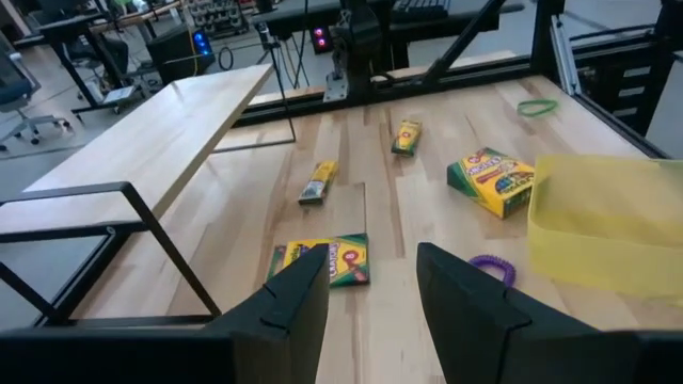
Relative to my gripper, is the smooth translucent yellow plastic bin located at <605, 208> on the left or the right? right
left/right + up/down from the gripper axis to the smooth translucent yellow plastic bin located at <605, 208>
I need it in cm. 27.5 to the right, 8.6 down
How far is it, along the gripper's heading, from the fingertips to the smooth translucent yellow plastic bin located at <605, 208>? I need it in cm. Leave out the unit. 25.2
